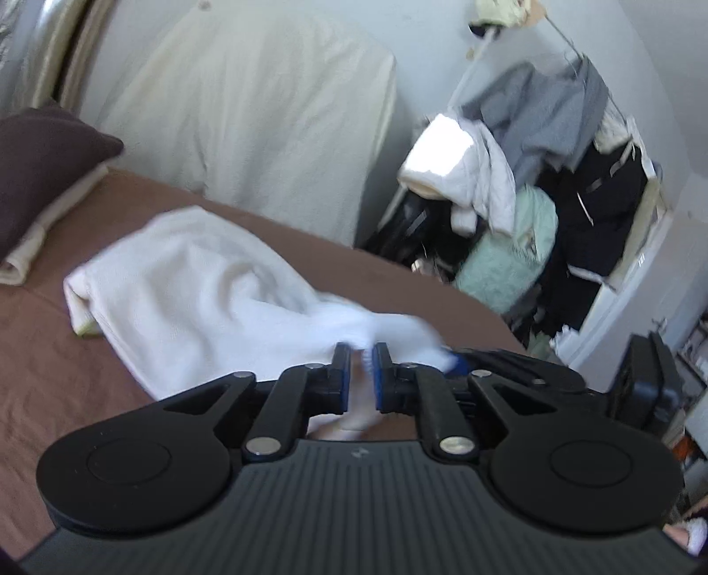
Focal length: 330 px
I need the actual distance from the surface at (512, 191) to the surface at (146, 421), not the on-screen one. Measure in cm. Estimated: 118.3 cm.
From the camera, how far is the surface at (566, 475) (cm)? 4.5 cm or so.
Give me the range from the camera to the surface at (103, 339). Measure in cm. Estimated at 25.5 cm.
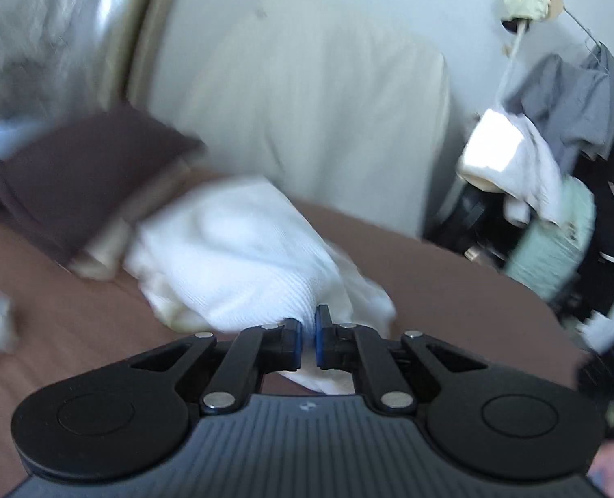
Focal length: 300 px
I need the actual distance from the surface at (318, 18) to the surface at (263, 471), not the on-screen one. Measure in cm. Estimated: 99.8 cm.
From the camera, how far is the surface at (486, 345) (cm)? 44.3 cm or so.
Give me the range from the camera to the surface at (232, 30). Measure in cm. Estimated at 73.6 cm.
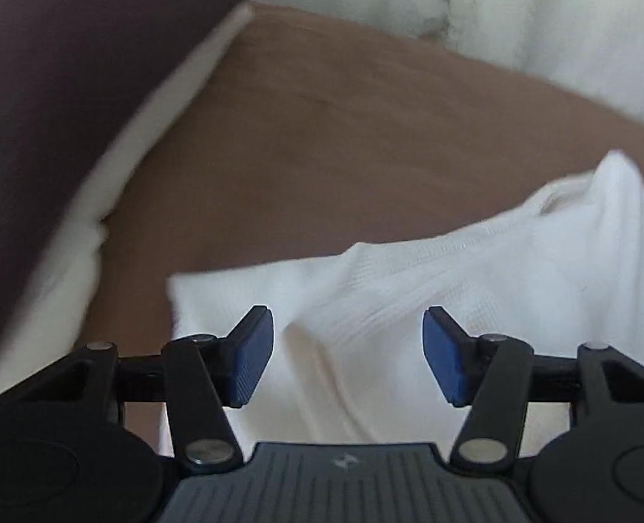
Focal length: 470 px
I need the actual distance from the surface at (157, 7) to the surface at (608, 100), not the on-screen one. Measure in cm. Estimated: 63.6 cm.
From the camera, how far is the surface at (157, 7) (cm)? 17.2 cm or so.
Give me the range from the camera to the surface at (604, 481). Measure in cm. Estimated at 5.2 cm.
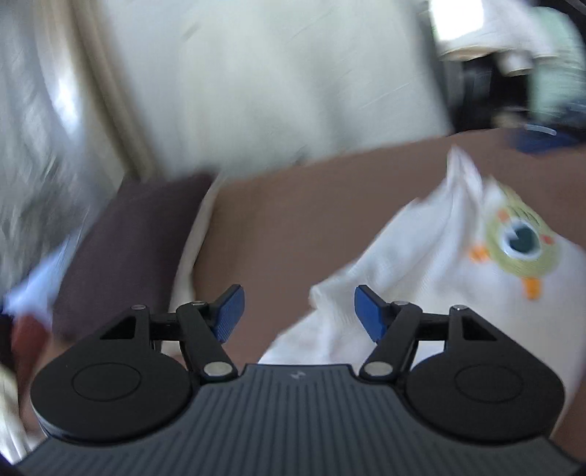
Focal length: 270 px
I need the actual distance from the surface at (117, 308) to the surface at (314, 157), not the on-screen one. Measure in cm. Estimated: 65.9 cm.
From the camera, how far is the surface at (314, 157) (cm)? 78.8 cm or so.
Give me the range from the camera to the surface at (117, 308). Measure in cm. Estimated at 28.6 cm.
